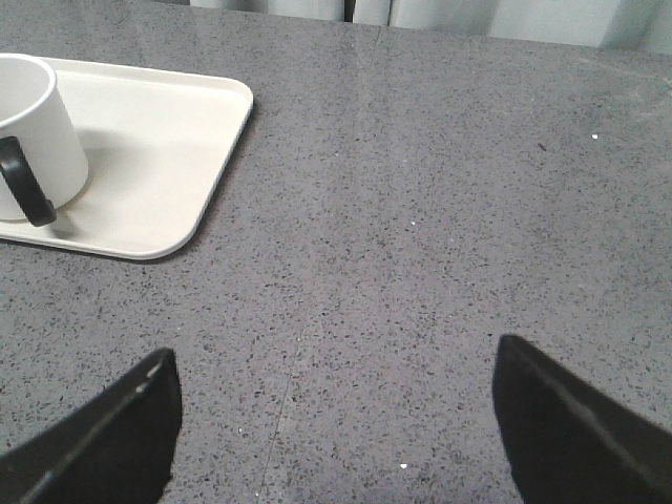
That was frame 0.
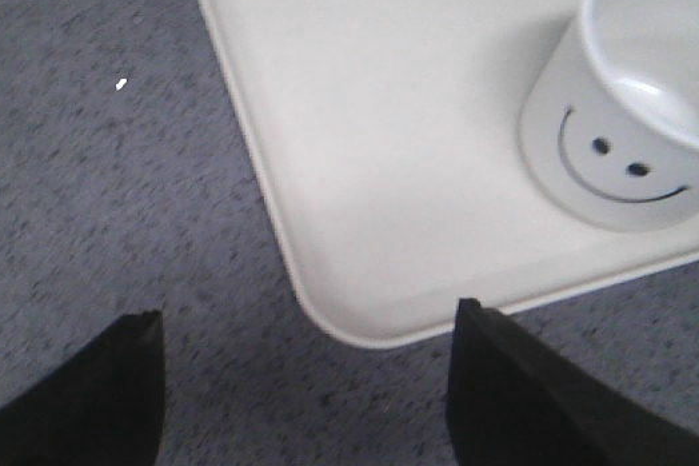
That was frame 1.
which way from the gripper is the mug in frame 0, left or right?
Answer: Left.
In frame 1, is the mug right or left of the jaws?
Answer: Right.
